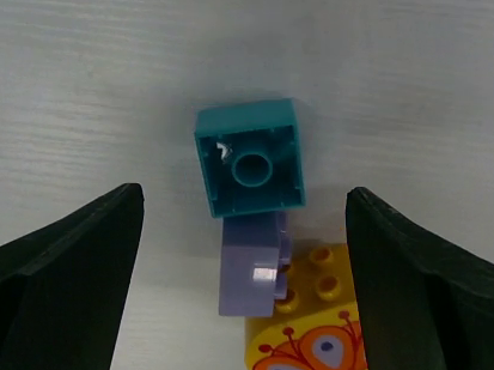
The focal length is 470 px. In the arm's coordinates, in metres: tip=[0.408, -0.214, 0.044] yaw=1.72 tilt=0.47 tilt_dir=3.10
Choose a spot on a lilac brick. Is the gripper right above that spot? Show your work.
Lilac brick: at (249, 266)
Spot straight below the gripper: (240, 188)
Offset right in the image ≈ 0.002 m
Offset up in the image ≈ -0.026 m
Image right, in the arm's axes = (cos(yaw), sin(yaw)) = (cos(1.72), sin(1.72)) = (-0.149, 0.989)
Image up, in the arm's axes = (-sin(yaw), cos(yaw)) = (-0.989, -0.149)
Move = offset right × image right + offset up × image up = 0.002 × (-0.149, 0.989) + (-0.026) × (-0.989, -0.149) = (0.025, 0.006) m
New position = tip + move = (0.408, -0.214) + (0.025, 0.006) = (0.433, -0.208) m
Length of the move = √(0.025² + 0.006²) = 0.026 m
Lined up (within 0.02 m)? 0.026 ≥ 0.02, so no
